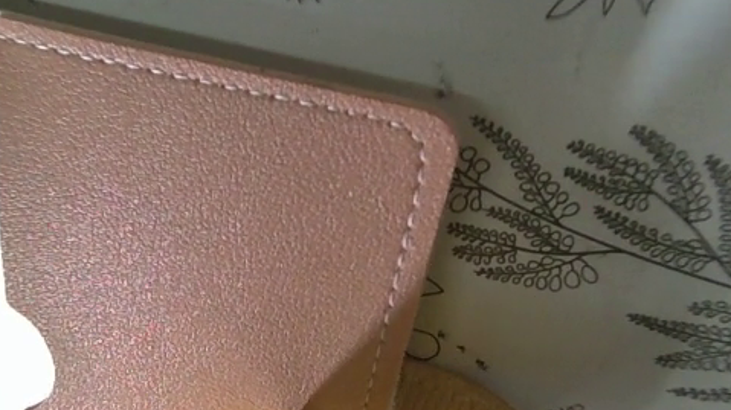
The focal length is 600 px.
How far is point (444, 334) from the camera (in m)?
0.089
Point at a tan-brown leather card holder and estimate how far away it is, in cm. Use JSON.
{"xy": [220, 226], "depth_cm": 7.9}
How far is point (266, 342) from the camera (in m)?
0.085
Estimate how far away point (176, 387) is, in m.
0.092
